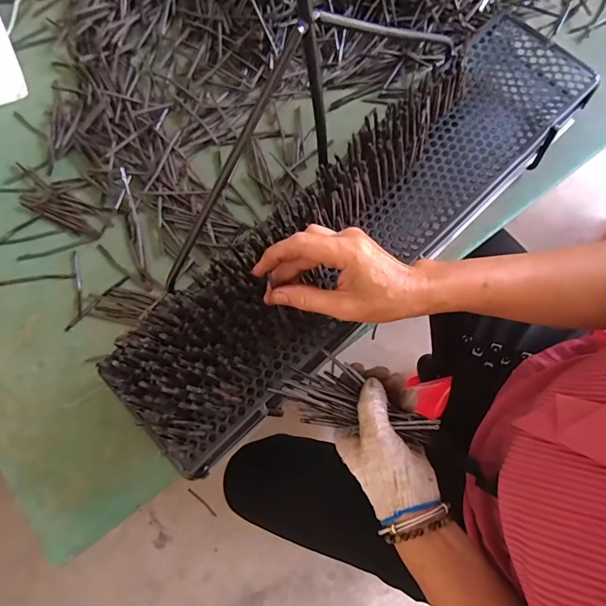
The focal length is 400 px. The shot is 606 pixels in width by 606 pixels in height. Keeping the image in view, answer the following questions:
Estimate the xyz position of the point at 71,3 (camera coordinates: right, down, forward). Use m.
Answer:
(-0.336, -0.436, 0.674)

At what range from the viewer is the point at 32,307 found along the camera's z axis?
1.744ft

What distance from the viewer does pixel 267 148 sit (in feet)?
1.841

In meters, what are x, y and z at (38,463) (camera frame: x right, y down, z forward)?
(-0.290, 0.181, 0.460)

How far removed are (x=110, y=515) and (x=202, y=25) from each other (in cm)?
65.4

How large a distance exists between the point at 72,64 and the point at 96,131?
121 mm

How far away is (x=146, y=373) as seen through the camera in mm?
365

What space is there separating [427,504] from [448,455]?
43.5 cm

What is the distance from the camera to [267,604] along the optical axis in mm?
891

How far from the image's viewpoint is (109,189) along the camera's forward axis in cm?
56.6

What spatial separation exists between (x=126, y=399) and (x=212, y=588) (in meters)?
0.840

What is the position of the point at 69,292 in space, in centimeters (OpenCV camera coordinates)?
(-28.7, -0.9, 53.3)

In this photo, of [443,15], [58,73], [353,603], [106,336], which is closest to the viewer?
[106,336]

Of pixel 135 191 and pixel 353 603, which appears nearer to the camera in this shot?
pixel 135 191

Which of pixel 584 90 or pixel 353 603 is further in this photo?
pixel 353 603

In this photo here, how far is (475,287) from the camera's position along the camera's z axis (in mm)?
314

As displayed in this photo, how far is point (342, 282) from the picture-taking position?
0.314 metres

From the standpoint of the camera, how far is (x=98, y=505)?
44.0cm

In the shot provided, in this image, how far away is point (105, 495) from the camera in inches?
17.48

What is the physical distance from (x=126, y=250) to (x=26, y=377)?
189 mm

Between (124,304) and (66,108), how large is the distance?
0.309m

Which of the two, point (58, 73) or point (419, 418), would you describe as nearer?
point (419, 418)

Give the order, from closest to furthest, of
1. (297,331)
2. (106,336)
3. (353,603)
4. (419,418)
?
(419,418) < (297,331) < (106,336) < (353,603)
